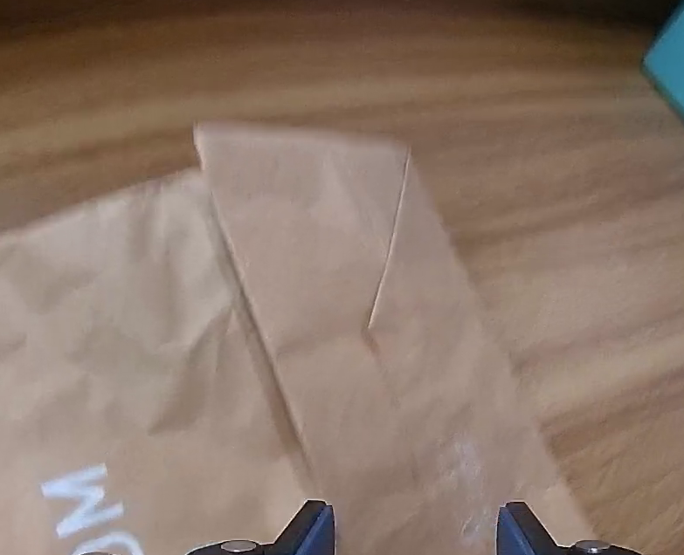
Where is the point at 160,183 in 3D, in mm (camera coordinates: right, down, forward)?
(-74, -39, 254)

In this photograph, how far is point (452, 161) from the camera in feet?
1.057

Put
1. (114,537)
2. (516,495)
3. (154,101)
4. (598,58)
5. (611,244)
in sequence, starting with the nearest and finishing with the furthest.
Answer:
(114,537) → (516,495) → (154,101) → (611,244) → (598,58)

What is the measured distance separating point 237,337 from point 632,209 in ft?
0.846

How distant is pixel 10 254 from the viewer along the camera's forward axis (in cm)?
21.4

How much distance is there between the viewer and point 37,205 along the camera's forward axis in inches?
9.06

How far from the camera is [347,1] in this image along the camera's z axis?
38.9 centimetres

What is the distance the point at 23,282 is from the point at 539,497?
207mm

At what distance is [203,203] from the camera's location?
0.254m

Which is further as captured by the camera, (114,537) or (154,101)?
(154,101)

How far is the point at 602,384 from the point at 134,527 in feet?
0.678

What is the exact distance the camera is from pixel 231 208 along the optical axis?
0.256 meters

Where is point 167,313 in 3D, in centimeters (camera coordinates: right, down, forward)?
(-6.2, 1.2, 22.1)

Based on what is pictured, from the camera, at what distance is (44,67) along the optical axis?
274mm

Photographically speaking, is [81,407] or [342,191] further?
[342,191]

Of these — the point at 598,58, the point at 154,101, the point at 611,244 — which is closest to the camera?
the point at 154,101

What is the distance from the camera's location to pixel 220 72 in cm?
30.7

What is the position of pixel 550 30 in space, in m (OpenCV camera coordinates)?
(0.160, -0.201, 0.469)

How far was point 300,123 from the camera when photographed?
30.2cm

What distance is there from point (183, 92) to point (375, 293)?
134mm

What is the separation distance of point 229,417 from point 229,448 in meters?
0.011

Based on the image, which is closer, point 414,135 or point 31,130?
point 31,130

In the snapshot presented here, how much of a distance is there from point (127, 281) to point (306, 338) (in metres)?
0.068
